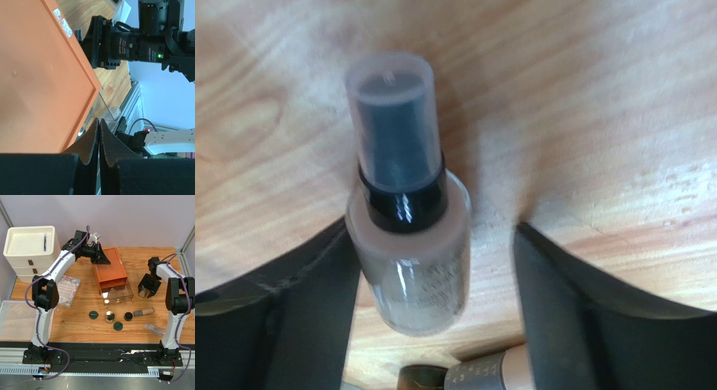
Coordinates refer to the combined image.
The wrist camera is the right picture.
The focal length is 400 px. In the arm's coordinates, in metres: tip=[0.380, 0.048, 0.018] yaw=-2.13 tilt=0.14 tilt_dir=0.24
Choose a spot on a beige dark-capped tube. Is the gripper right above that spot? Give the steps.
Beige dark-capped tube: pixel (407, 230)
Spot straight below the gripper: (438, 228)
Gap right in the image ~ -0.005 m
Gap up in the image ~ 0.033 m
Image right, in the arm's axes = (cos(yaw), sin(yaw)) = (cos(-2.13), sin(-2.13)) = (-0.531, -0.848)
Image up, in the arm's axes = (-sin(yaw), cos(yaw)) = (0.848, -0.531)
Move = gap right * image right + gap up * image up = -0.005 * (-0.531, -0.848) + 0.033 * (0.848, -0.531) = (0.031, -0.013) m
New position = tip + move = (0.380, 0.048) + (0.031, -0.013) = (0.411, 0.035) m
Distance to move = sqrt(0.031**2 + (-0.013)**2) = 0.034 m
Lined up (within 0.02 m)? 0.034 >= 0.02, so no
